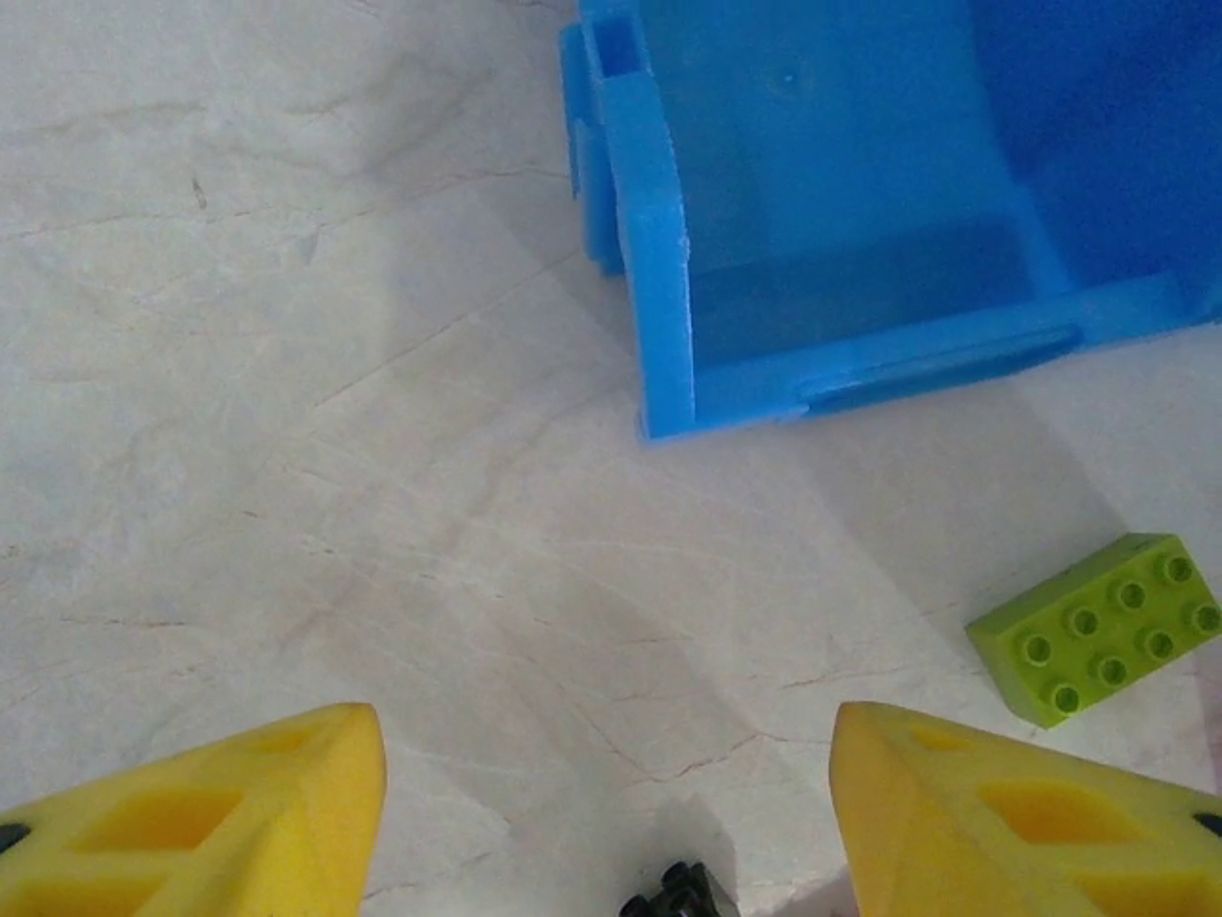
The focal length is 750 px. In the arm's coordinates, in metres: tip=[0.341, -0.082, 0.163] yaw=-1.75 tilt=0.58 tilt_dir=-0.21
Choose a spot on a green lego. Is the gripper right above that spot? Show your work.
Green lego: pixel (1135, 606)
Going straight down, the gripper lands at: (596, 630)
Gap right in the image ≈ 0.157 m
Gap up in the image ≈ 0.007 m
Image right, in the arm's axes = (cos(yaw), sin(yaw)) = (cos(-1.75), sin(-1.75)) = (-0.178, -0.984)
Image up, in the arm's axes = (-sin(yaw), cos(yaw)) = (0.984, -0.178)
Move = gap right * image right + gap up * image up = 0.157 * (-0.178, -0.984) + 0.007 * (0.984, -0.178) = (-0.021, -0.156) m
Goal = tip + move = (0.341, -0.082) + (-0.021, -0.156) = (0.320, -0.238) m
Distance to move = sqrt((-0.021)^2 + (-0.156)^2) = 0.157 m
Lined up (within 0.02 m)? 0.157 >= 0.02, so no
